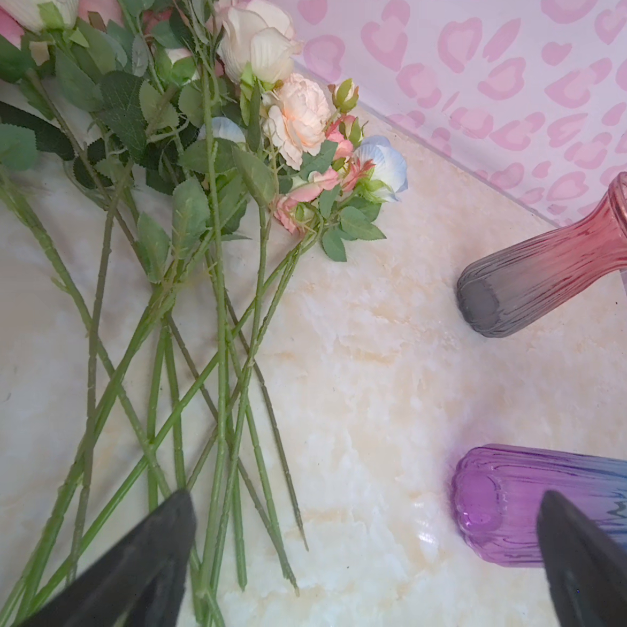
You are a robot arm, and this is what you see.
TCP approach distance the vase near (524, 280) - 31.9cm
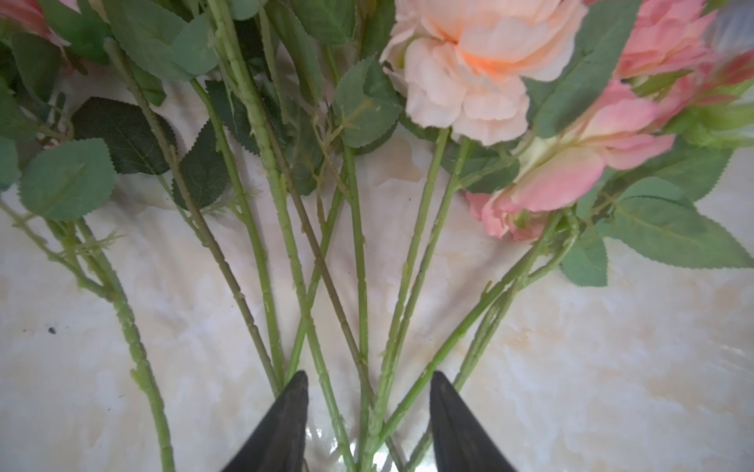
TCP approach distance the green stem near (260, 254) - 7.3cm
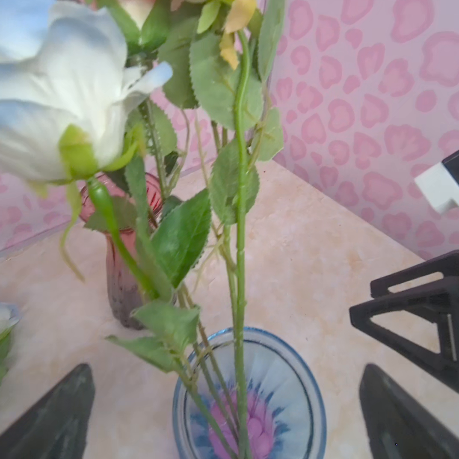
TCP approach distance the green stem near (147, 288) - 4.9cm
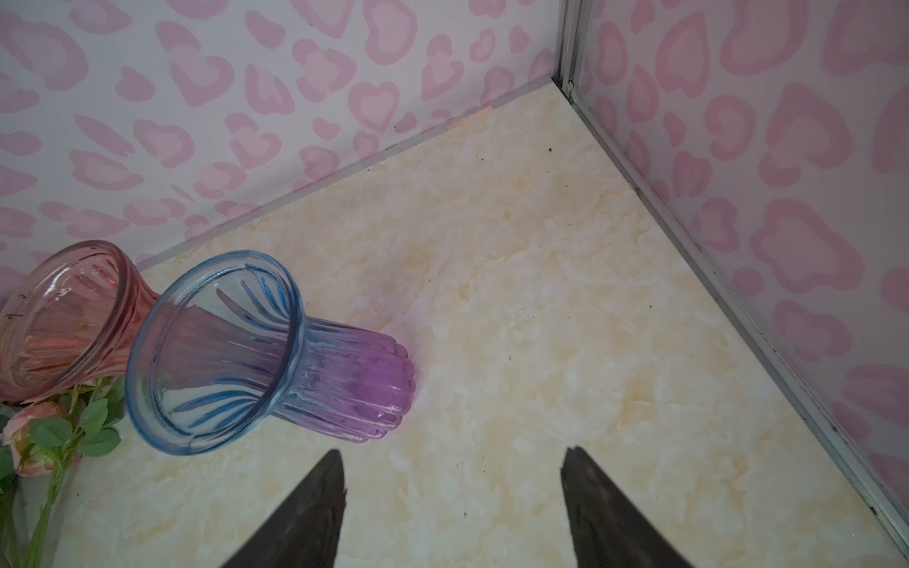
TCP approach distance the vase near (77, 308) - 13.9cm
